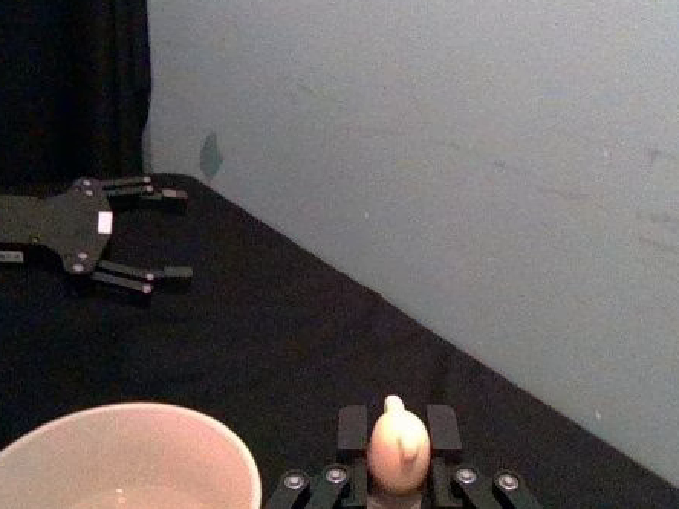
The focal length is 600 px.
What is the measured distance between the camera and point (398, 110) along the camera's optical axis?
570mm

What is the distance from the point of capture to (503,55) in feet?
1.525

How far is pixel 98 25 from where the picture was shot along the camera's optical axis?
0.915 metres

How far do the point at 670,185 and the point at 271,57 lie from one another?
481mm

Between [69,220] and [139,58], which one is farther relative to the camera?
[139,58]

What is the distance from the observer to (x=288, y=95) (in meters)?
0.703

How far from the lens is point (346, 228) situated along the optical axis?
66.9cm

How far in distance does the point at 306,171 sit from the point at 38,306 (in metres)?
0.311

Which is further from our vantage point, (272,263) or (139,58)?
(139,58)

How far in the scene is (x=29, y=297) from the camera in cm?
57.6

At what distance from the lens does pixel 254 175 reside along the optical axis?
798mm

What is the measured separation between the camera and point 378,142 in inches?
23.65

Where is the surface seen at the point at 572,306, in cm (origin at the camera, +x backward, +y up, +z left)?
(-46.5, -4.1, -18.3)

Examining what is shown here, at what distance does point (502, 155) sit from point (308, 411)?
256mm

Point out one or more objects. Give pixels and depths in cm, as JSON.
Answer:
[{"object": "cup", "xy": [104, 506], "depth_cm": 33.3}, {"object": "knob", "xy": [399, 445], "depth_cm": 14.6}]

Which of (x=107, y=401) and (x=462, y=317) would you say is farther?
(x=462, y=317)

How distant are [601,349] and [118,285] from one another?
0.349 meters

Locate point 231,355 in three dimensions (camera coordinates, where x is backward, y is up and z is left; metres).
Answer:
(-0.519, -0.085, 0.091)
